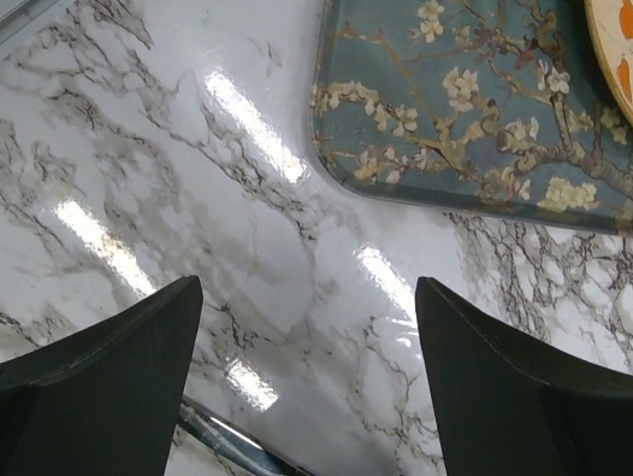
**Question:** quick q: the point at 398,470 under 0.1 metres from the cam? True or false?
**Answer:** False.

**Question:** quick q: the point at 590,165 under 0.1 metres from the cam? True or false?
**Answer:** False.

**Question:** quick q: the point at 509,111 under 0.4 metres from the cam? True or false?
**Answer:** True.

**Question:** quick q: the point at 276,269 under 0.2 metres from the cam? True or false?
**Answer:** False.

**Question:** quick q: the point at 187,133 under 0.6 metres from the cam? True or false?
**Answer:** True.

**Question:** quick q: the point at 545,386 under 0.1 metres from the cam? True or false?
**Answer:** True.

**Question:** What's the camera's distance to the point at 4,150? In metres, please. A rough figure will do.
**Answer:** ~0.25 metres.

